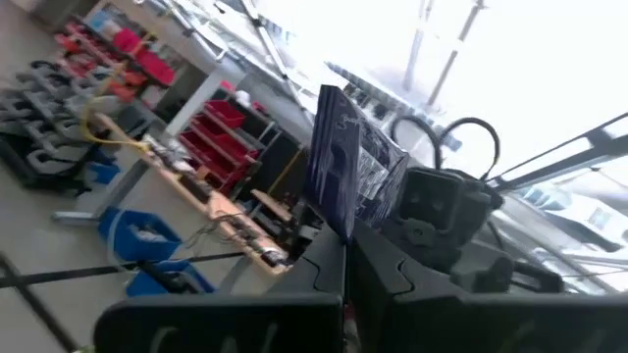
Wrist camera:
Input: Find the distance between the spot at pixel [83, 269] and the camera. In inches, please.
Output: 80.3 in
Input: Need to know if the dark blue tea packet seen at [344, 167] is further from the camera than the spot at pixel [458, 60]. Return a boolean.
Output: False
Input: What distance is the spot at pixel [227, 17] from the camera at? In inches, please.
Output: 189.0 in
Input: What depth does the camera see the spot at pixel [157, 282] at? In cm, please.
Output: 212.0 cm
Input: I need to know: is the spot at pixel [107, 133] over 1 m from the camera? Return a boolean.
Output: True
